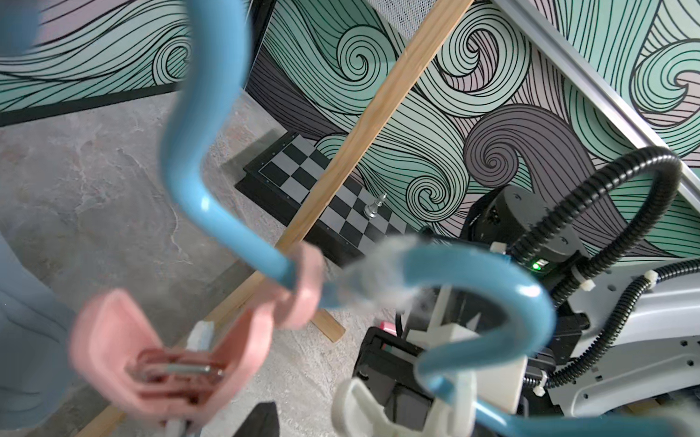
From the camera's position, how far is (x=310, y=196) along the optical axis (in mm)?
380

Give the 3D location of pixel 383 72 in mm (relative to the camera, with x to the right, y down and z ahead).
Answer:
(69, -276, 652)

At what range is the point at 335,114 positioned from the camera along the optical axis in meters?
0.726

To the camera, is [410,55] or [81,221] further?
[81,221]

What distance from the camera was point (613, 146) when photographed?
54.4 centimetres

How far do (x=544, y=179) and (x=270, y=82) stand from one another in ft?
2.052

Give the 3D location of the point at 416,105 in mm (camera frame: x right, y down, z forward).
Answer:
(138, -214, 650)

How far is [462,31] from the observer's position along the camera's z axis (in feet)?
1.854

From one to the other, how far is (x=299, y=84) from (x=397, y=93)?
48.2 cm

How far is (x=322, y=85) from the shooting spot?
709 millimetres

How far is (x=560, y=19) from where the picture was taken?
1.660 feet

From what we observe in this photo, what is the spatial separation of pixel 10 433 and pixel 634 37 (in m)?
0.849

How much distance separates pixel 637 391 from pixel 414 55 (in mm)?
433

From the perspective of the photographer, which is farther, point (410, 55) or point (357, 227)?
point (357, 227)

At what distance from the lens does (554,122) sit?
566 millimetres

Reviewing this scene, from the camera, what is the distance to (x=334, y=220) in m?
0.552

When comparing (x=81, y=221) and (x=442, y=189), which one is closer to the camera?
(x=81, y=221)
